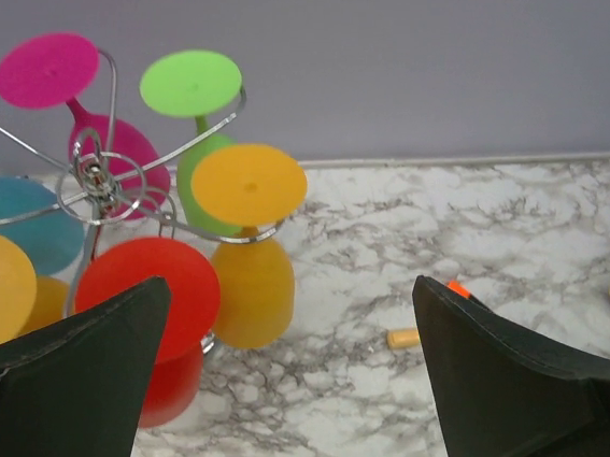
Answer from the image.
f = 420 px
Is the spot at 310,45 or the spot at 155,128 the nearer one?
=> The spot at 310,45
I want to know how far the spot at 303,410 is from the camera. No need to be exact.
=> 53 centimetres
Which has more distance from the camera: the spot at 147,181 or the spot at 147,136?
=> The spot at 147,136
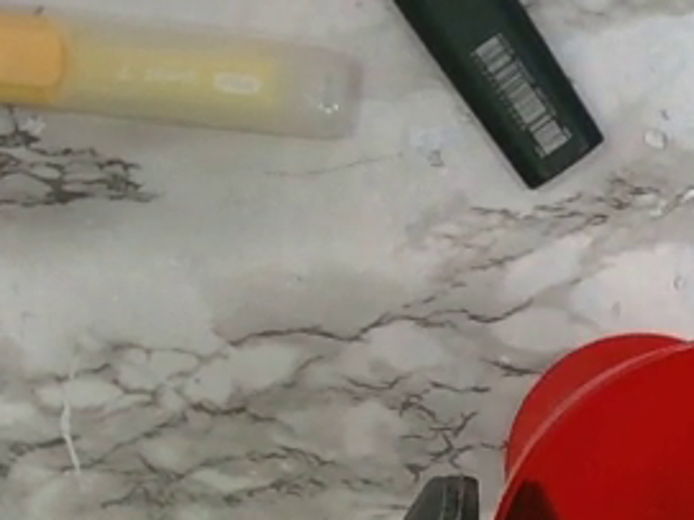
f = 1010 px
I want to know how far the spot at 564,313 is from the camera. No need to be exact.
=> 27 centimetres
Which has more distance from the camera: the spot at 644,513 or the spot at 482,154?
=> The spot at 482,154
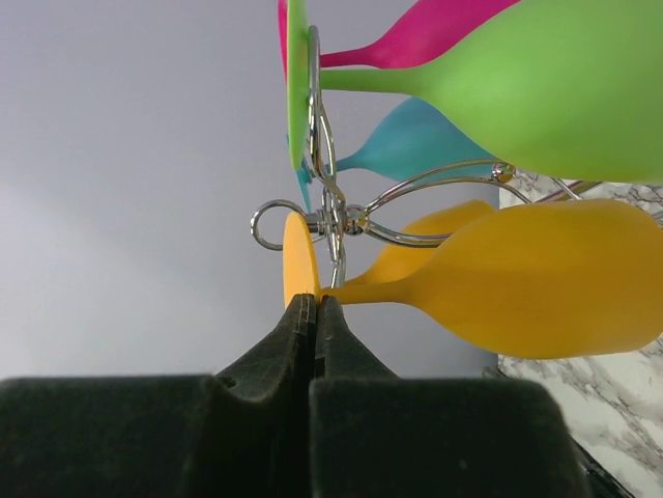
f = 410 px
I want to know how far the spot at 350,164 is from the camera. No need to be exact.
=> 33 centimetres
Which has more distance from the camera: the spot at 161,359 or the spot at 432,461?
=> The spot at 161,359
